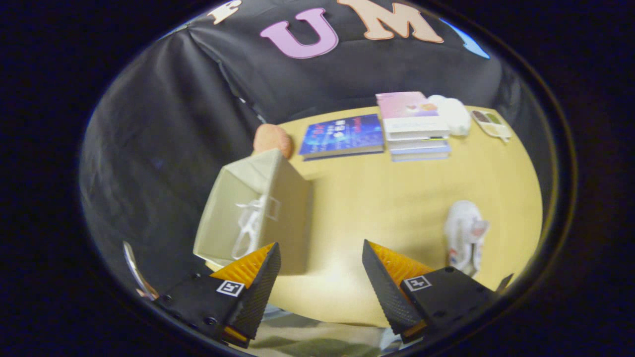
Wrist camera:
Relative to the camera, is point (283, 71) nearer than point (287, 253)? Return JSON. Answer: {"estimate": false}
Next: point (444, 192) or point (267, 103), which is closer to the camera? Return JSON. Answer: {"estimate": "point (444, 192)"}
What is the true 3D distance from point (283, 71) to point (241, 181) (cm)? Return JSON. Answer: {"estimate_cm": 60.2}
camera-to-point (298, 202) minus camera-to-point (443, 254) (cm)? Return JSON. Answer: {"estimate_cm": 13.7}
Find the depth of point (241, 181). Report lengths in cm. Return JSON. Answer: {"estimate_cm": 42.0}
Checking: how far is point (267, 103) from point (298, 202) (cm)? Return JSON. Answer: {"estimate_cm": 69.7}
